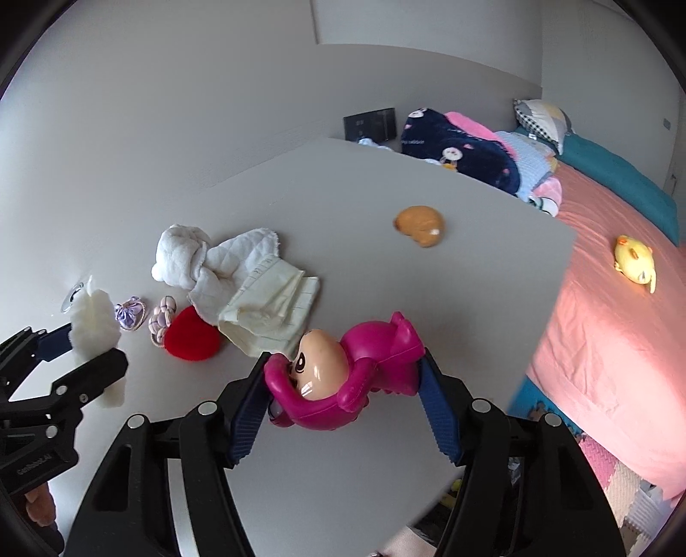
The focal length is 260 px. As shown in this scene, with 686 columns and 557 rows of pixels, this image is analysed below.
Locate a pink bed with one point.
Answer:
(600, 321)

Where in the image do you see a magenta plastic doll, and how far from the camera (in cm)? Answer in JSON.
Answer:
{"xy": [377, 347], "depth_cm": 9.2}

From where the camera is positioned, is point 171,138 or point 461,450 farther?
point 171,138

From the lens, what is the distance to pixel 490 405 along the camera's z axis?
0.071 metres

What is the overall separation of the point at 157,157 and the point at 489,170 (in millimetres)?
605

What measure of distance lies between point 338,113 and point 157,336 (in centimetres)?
53.3

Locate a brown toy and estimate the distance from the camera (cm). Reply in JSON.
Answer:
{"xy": [420, 225], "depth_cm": 21.8}

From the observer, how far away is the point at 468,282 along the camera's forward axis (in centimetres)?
20.0

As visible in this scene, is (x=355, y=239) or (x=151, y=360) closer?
(x=151, y=360)

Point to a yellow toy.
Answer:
(634, 261)

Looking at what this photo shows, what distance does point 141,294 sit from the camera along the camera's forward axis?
23.1 cm

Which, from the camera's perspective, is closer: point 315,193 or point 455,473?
point 455,473

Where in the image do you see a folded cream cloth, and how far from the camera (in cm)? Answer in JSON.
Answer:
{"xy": [269, 304], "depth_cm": 19.3}

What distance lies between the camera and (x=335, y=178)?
34.5 cm

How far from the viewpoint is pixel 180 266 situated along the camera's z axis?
18.3cm

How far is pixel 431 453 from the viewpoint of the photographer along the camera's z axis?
0.401 ft

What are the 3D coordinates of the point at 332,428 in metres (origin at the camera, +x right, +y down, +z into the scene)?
(-0.004, 0.051, 0.089)

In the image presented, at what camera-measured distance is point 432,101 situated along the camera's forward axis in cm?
63.0

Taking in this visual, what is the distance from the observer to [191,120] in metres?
0.305

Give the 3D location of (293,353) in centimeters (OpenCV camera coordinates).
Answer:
(-3.5, 4.4, 17.6)

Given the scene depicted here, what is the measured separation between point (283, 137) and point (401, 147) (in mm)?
309

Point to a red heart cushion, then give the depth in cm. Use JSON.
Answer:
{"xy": [188, 338], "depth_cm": 16.4}

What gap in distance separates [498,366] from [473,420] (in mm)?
106
